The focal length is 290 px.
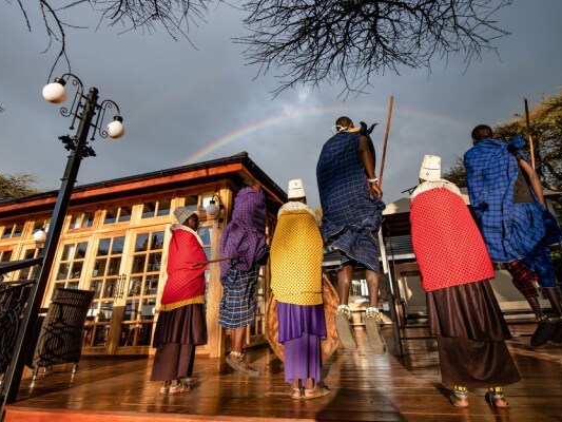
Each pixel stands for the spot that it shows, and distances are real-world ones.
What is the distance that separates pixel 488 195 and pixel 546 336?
52.9 inches

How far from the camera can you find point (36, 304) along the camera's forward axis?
227 centimetres

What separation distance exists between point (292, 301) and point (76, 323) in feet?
10.2

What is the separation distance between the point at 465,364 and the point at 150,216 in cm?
587

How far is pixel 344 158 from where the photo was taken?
253cm

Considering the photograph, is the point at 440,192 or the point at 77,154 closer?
the point at 440,192

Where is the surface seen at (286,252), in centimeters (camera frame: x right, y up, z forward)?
(3, -31, 215)

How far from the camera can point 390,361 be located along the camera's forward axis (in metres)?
3.10

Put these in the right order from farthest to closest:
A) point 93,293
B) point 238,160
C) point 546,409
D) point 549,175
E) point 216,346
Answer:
point 549,175
point 238,160
point 216,346
point 93,293
point 546,409

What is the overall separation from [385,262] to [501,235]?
1564 mm

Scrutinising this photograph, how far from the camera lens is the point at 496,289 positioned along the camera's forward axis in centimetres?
832

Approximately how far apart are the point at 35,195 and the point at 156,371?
7.06 meters

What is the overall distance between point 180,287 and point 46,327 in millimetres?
1956

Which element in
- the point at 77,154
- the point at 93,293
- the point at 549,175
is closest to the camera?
the point at 77,154

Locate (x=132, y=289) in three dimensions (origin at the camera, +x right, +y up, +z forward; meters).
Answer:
(-2.91, -1.53, 5.43)

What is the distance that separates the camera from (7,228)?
7.33 m

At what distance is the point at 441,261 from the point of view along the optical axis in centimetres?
178

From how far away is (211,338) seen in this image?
184 inches

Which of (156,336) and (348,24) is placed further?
(348,24)

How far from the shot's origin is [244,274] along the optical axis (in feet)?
9.68

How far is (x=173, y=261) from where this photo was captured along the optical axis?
2649 mm

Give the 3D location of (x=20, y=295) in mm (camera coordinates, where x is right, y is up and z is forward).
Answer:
(-2188, -712, 2283)

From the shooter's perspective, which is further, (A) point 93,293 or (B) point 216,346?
(B) point 216,346
